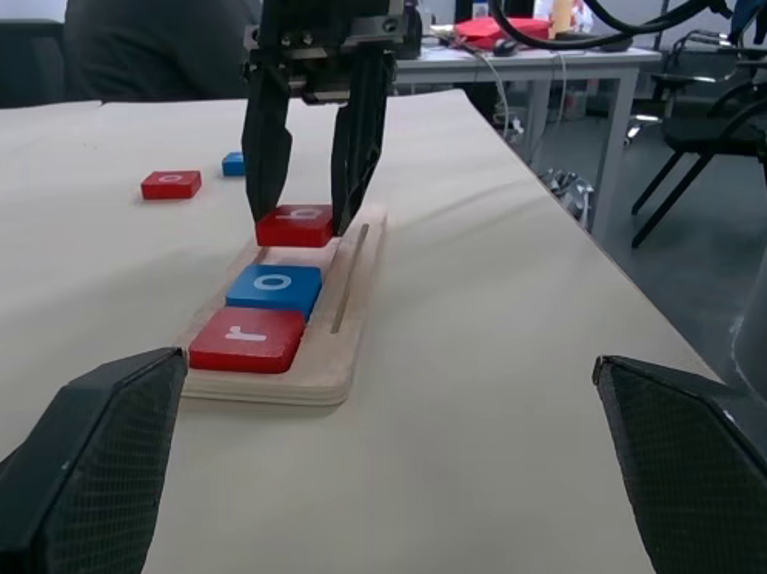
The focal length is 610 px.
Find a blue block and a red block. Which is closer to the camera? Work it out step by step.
Blue block: pixel (265, 287), depth ~ 22.7 cm
Red block: pixel (251, 340), depth ~ 19.7 cm
Depths: 19.7 < 22.7
Closer to the camera: red block
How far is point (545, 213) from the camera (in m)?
0.34
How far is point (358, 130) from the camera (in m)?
0.25
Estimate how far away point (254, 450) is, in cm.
17.0
